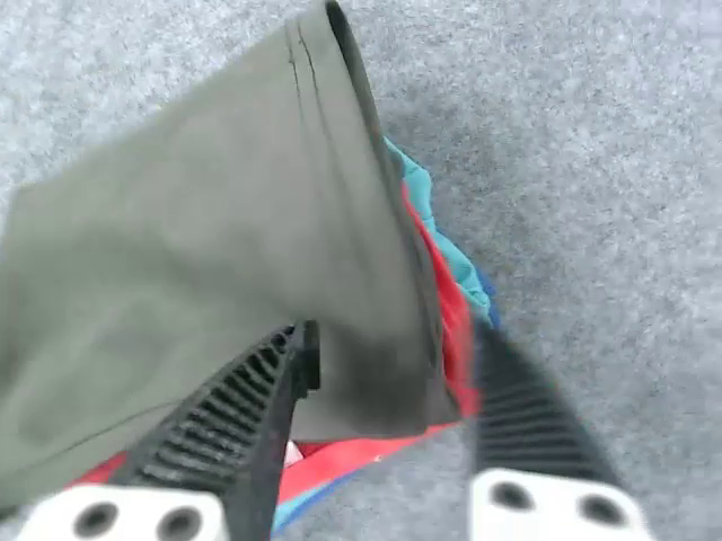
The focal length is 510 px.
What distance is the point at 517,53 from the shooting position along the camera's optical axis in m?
0.265

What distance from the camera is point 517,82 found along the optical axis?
26.3 centimetres

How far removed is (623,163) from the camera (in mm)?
251

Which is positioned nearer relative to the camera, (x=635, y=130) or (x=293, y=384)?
(x=293, y=384)

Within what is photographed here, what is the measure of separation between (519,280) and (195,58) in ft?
0.664

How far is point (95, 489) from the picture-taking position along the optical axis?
7.7 cm

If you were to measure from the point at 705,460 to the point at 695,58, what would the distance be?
0.640 ft

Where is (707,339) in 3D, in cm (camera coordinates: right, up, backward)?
(16.2, -3.5, -23.6)

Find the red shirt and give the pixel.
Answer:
(452, 326)

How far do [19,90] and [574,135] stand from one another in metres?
0.291

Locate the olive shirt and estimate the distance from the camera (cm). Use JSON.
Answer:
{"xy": [191, 248], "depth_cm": 18.4}

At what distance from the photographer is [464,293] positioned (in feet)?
0.660

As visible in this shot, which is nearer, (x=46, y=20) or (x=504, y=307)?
(x=504, y=307)

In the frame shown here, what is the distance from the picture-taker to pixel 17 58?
0.279m

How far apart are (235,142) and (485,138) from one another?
135mm

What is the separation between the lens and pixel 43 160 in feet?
0.881

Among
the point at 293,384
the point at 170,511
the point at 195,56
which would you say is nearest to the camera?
the point at 170,511

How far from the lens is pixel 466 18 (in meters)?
0.270

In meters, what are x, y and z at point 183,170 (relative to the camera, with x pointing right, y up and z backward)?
(-0.063, 0.034, -0.187)
